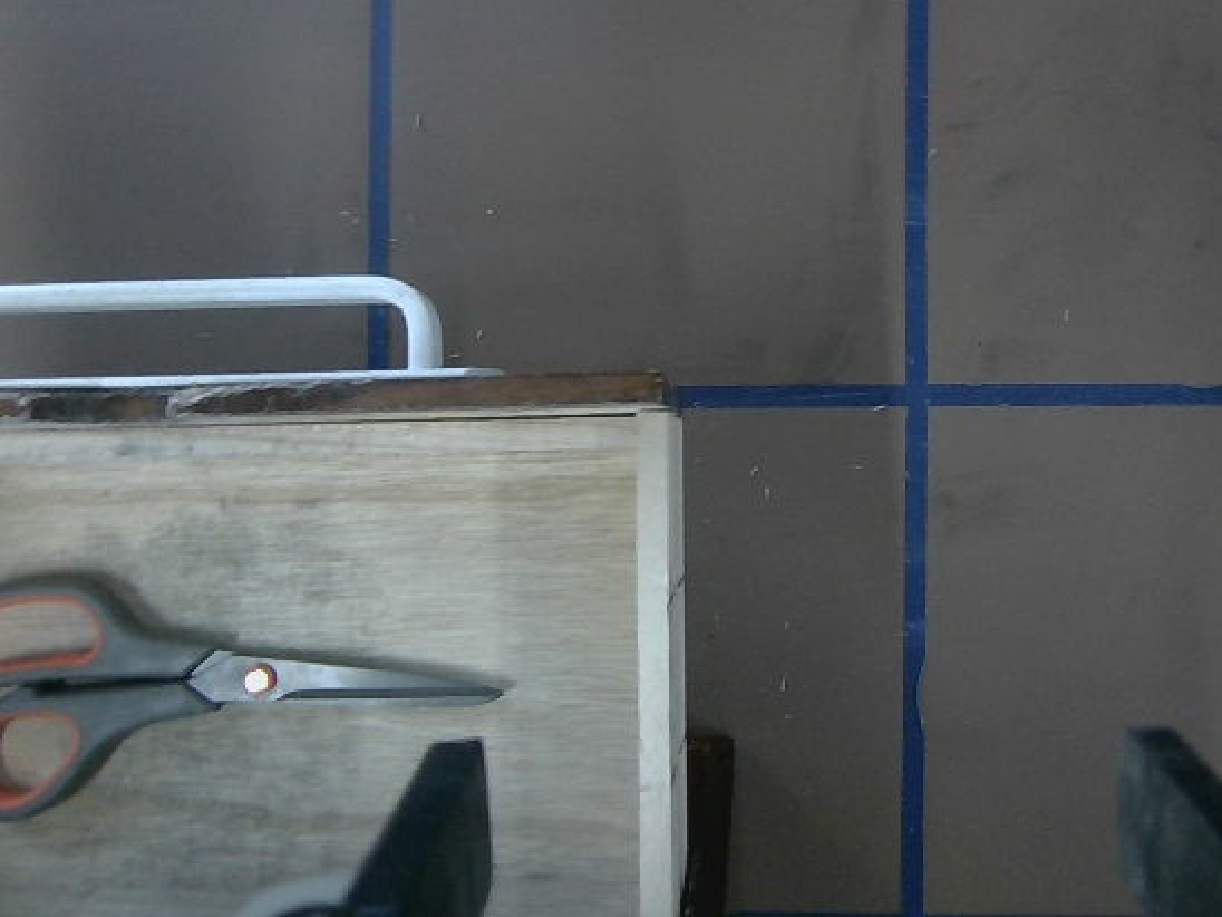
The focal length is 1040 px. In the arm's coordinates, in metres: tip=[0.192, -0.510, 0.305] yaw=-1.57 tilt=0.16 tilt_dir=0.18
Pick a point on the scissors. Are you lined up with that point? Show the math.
Scissors: at (137, 677)
Spot straight below the gripper: (773, 551)
Offset right in the picture ≈ -0.215 m
Offset up in the picture ≈ -0.026 m
Picture right, in the arm's axes = (cos(yaw), sin(yaw)) = (cos(-1.57), sin(-1.57)) = (0.001, -1.000)
Picture up, in the arm's axes = (-sin(yaw), cos(yaw)) = (1.000, 0.001)
Move = offset right × picture right + offset up × picture up = -0.215 × (0.001, -1.000) + (-0.026) × (1.000, 0.001) = (-0.026, 0.215) m
Target = tip + move = (0.192, -0.510) + (-0.026, 0.215) = (0.166, -0.295) m
Length of the move = √((-0.026)² + 0.215²) = 0.217 m
Lined up (within 0.02 m)? 0.217 ≥ 0.02, so no
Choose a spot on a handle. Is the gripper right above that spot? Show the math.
Handle: at (97, 717)
Spot straight below the gripper: (773, 551)
Offset right in the picture ≈ -0.226 m
Offset up in the picture ≈ -0.039 m
Picture right, in the arm's axes = (cos(yaw), sin(yaw)) = (cos(-1.57), sin(-1.57)) = (0.001, -1.000)
Picture up, in the arm's axes = (-sin(yaw), cos(yaw)) = (1.000, 0.001)
Move = offset right × picture right + offset up × picture up = -0.226 × (0.001, -1.000) + (-0.039) × (1.000, 0.001) = (-0.039, 0.226) m
Target = tip + move = (0.192, -0.510) + (-0.039, 0.226) = (0.153, -0.284) m
Length of the move = √((-0.039)² + 0.226²) = 0.229 m
Lined up (within 0.02 m)? 0.229 ≥ 0.02, so no
